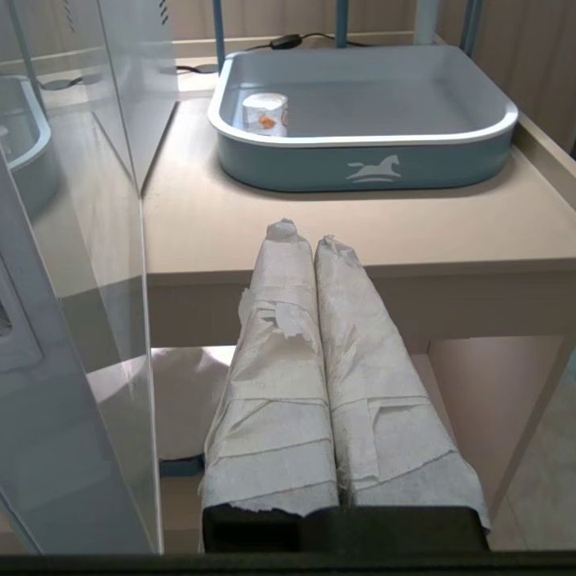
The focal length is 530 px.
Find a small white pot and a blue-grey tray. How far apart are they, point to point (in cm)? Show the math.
Small white pot: at (266, 114), depth ≈ 57.9 cm
Blue-grey tray: at (369, 163), depth ≈ 53.6 cm
Difference across the image ≈ 12.4 cm
Depth difference = 57.9 - 53.6 = 4.3 cm
Distance = √(difference across the image² + depth difference²) = √(12.4² + 4.3²) = 13.1 cm
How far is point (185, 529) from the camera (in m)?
0.778
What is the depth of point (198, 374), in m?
0.725
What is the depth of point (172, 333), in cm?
50.9
